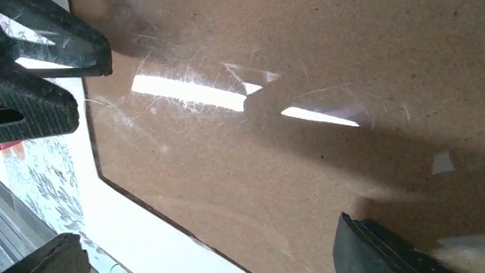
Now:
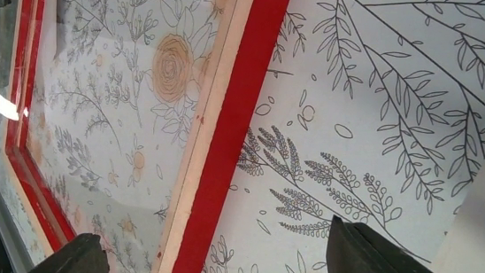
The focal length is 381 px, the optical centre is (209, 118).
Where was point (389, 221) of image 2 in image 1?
out of view
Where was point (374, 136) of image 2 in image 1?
out of view
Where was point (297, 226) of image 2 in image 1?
out of view
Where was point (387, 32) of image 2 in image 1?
out of view
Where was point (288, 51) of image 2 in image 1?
out of view
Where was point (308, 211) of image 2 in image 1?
out of view
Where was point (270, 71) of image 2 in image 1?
out of view
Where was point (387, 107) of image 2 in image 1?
out of view
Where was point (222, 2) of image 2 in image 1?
out of view
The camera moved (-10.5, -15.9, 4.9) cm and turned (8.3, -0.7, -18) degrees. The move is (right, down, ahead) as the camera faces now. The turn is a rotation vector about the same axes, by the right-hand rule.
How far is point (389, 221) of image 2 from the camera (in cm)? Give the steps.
Match in image 1: out of view, so can't triangulate
Depth by eye ≈ 12.4 cm
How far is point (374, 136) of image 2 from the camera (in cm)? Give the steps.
Match in image 1: out of view, so can't triangulate
Depth by eye ≈ 12.8 cm
